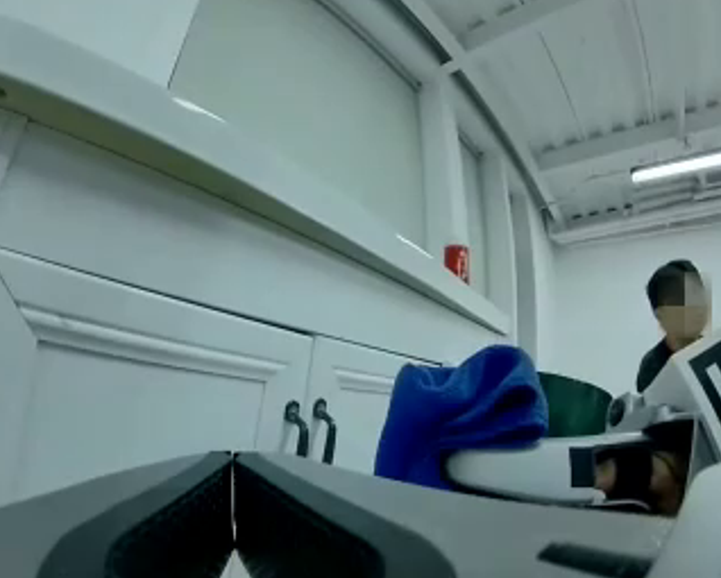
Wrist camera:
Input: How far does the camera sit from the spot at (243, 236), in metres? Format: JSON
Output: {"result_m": 0.28}
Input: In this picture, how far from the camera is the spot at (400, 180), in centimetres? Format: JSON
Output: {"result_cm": 189}
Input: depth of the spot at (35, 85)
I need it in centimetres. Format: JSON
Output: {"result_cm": 12}
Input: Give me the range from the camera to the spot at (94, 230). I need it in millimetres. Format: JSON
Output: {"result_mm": 177}
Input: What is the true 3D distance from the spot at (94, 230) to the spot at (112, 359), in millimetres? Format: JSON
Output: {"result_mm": 92}
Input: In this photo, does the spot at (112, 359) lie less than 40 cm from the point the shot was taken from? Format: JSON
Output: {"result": true}
